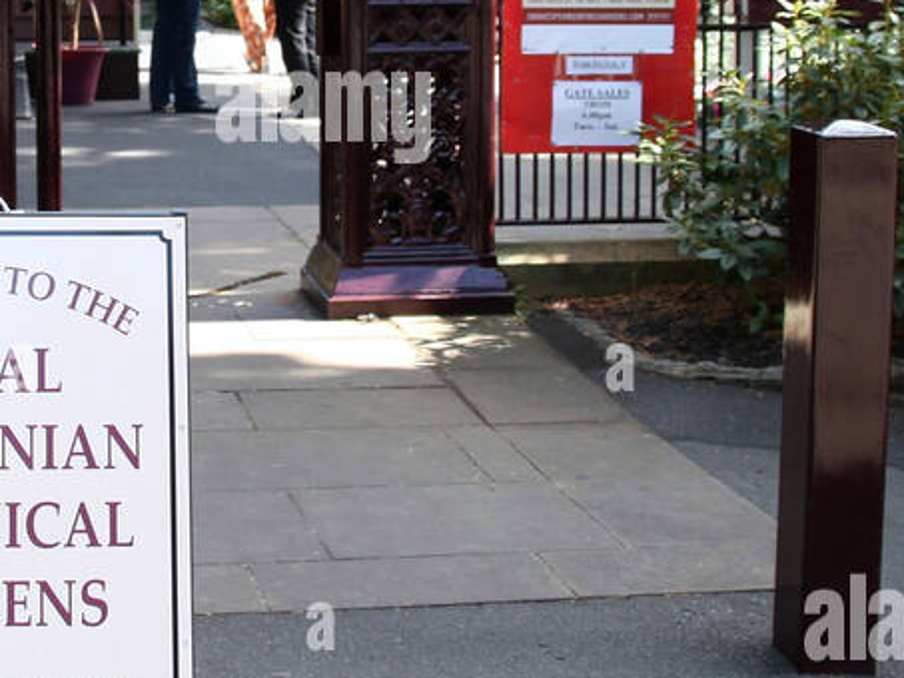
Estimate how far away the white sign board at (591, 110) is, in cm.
972.7
